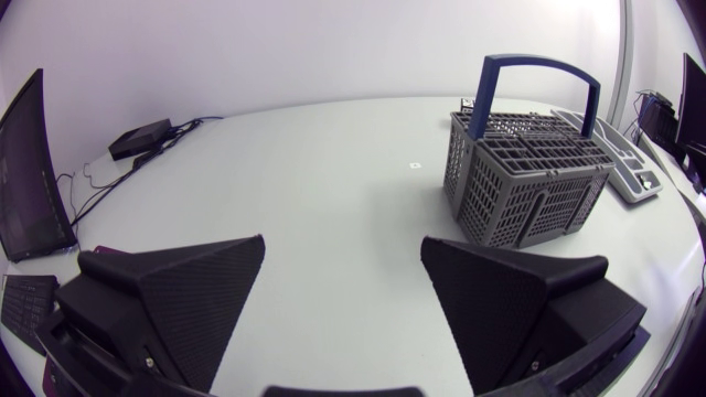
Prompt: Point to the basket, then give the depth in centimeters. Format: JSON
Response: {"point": [530, 182], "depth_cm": 18.2}

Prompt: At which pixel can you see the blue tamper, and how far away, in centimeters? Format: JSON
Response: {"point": null, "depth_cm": null}

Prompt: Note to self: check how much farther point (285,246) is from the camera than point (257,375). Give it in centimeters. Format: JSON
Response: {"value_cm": 12.9}

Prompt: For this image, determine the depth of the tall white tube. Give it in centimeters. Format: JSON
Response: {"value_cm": null}

